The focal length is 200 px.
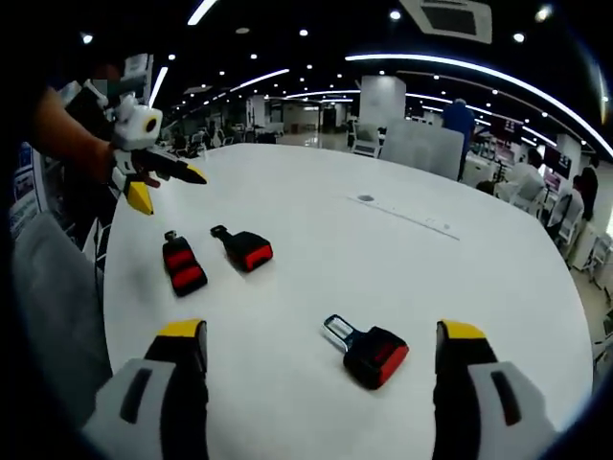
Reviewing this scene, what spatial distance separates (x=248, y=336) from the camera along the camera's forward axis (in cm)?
18.1

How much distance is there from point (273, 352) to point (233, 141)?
5942 millimetres

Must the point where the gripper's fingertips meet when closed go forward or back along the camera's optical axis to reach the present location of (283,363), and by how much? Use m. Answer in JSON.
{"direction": "forward", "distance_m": 0.034}

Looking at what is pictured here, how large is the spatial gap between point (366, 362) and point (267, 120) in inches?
268.10

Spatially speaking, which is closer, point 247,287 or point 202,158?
point 247,287

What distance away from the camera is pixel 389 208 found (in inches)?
17.77

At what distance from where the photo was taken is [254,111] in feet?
17.57

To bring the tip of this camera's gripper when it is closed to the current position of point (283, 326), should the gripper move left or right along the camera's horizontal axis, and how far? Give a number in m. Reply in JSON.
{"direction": "left", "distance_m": 0.035}

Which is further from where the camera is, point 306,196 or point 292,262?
point 306,196

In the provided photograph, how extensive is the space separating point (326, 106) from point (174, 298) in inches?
264.03

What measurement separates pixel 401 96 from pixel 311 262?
5837 mm

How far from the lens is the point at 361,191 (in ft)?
1.78

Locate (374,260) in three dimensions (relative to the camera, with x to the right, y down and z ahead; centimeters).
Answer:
(9.1, 3.7, 29.1)

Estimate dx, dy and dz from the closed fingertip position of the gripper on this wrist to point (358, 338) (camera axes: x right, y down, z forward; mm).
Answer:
(35, 29, 33)

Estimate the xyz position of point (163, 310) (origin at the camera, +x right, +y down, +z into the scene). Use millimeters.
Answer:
(-192, 95, 192)

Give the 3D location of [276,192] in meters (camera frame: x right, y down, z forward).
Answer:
(-0.099, -0.115, 0.523)

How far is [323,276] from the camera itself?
263 millimetres

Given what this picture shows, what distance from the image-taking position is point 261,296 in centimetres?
23.0

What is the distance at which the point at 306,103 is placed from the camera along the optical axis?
5495 mm

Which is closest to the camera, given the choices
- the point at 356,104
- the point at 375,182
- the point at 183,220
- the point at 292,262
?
the point at 292,262

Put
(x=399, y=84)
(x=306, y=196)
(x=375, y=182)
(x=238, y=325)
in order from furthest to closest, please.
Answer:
(x=399, y=84) → (x=375, y=182) → (x=306, y=196) → (x=238, y=325)

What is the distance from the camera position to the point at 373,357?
0.14 m

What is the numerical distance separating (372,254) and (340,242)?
0.06 m

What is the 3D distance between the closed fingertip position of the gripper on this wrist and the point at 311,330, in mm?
77

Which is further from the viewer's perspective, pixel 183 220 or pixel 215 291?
pixel 183 220

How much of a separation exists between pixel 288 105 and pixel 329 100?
1294 millimetres

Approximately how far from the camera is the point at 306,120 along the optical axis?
18.793 feet
